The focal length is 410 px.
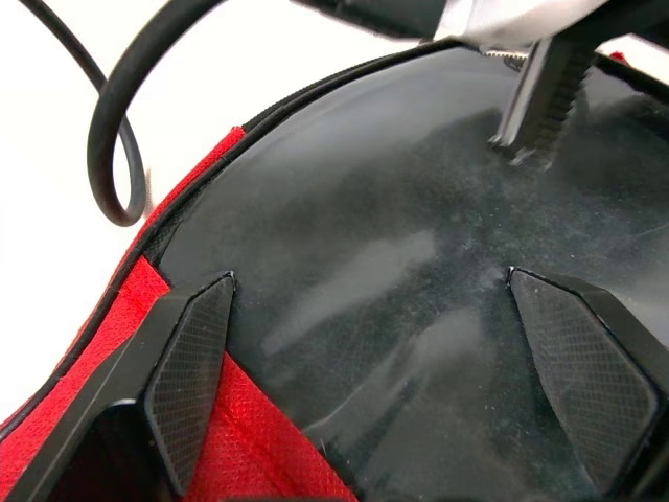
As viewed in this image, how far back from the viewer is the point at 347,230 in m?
0.11

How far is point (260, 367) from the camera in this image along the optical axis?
0.10 m

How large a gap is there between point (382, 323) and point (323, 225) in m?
0.03

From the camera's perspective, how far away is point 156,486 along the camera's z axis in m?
0.06

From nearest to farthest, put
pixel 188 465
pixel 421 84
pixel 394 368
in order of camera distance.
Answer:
pixel 188 465 → pixel 394 368 → pixel 421 84

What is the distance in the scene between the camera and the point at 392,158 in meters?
0.12

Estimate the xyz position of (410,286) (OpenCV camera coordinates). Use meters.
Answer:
(0.020, 0.009, 0.104)

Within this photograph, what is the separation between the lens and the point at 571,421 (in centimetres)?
7.6

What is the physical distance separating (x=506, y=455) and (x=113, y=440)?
0.08 metres

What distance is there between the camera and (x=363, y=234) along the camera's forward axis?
11.0 centimetres

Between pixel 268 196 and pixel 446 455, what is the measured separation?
7.7 cm

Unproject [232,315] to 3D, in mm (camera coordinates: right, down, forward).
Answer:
(-24, 16, 102)

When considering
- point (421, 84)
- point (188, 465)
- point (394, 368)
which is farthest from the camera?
point (421, 84)

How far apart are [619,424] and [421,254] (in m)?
0.06

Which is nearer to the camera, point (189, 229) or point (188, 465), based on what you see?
point (188, 465)

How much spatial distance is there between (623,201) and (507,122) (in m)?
0.04

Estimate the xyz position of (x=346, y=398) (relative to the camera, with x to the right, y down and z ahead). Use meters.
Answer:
(0.004, 0.033, 0.092)

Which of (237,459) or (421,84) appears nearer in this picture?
(237,459)

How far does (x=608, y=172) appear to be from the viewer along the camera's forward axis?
116 mm

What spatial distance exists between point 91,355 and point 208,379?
0.120 ft

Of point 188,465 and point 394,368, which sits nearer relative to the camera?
point 188,465

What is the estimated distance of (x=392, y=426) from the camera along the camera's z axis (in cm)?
8.9

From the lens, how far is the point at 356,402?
92 mm
